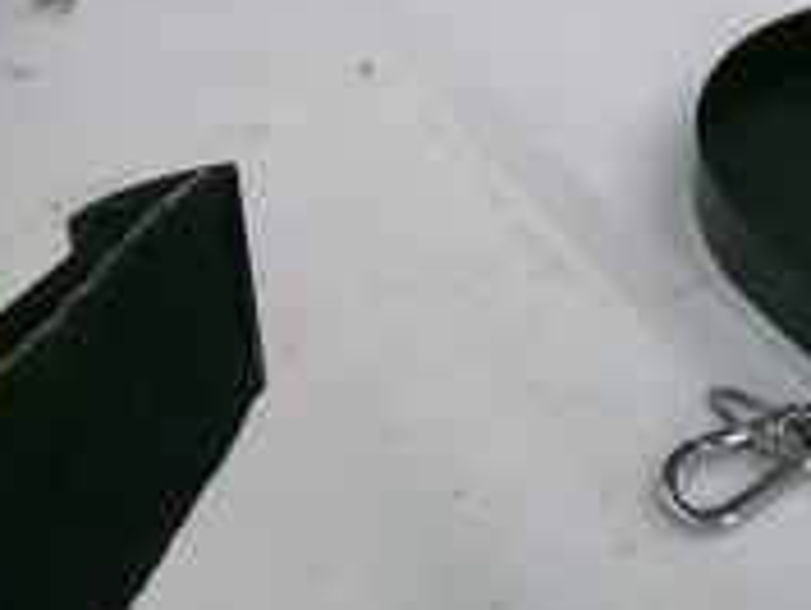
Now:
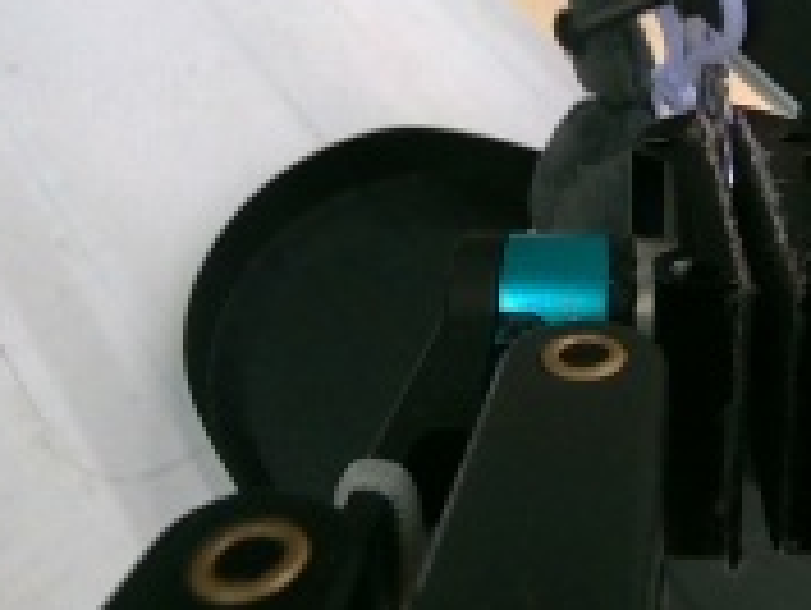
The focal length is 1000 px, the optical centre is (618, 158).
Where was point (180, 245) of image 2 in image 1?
[642, 119]
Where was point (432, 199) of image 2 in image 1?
out of view
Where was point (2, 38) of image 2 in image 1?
out of view
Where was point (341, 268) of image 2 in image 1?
[805, 136]
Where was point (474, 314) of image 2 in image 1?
on the gripper
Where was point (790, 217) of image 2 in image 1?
on the gripper
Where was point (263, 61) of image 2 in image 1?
out of view
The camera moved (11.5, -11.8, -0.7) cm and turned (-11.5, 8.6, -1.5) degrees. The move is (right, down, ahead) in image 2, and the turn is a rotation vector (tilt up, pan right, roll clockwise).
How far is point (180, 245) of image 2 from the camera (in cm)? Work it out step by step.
In image 1: (642, 119)
Lens distortion: small
Corrected for the turn = (642, 119) rotated by (11.5, -8.6, 1.5) degrees = (493, -89)
Shift in y = -89 - 245 = -334 px
Pixels from centre = -89 - 158 = -247 px
Depth = (focal length * move down - pixels from centre * move ahead) / shift = (1000 * (-11.8) - (-247) * (-0.7)) / (-334) = (-11800 - 172.9) / (-334) = -11972.9 / (-334) = 35.8 cm
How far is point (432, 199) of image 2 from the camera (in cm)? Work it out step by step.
In image 1: out of view, so can't triangulate
Estimated depth ≈ 38.2 cm
